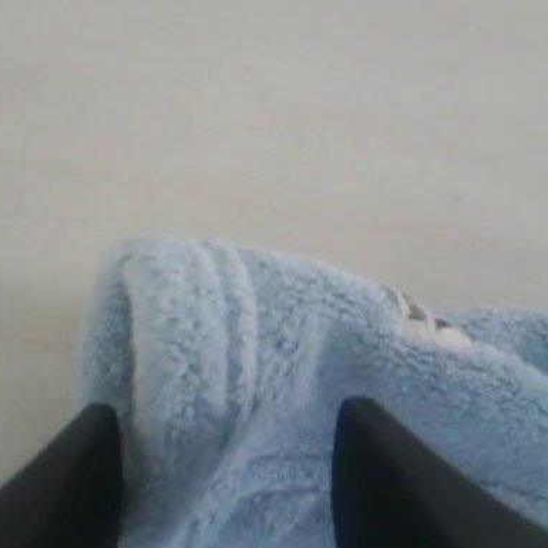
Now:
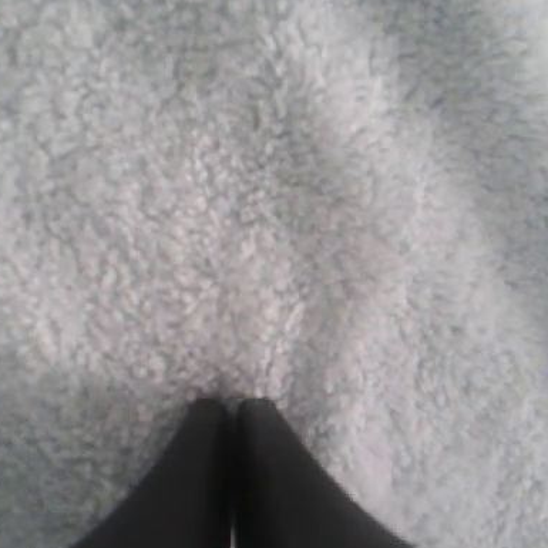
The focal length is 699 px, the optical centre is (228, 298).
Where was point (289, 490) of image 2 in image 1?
on the gripper
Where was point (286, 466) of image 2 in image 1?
on the gripper
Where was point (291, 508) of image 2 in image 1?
on the gripper
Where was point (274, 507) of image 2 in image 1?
on the gripper
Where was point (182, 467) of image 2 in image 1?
on the gripper
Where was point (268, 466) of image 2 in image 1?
on the gripper
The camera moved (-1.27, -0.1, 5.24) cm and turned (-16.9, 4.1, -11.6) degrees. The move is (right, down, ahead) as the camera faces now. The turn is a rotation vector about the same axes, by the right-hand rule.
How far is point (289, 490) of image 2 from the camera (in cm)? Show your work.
Match in image 1: it moves with the camera, so can't triangulate
Estimated depth ≈ 8.5 cm
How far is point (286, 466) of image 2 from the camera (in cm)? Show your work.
Match in image 1: it moves with the camera, so can't triangulate
Estimated depth ≈ 9.2 cm
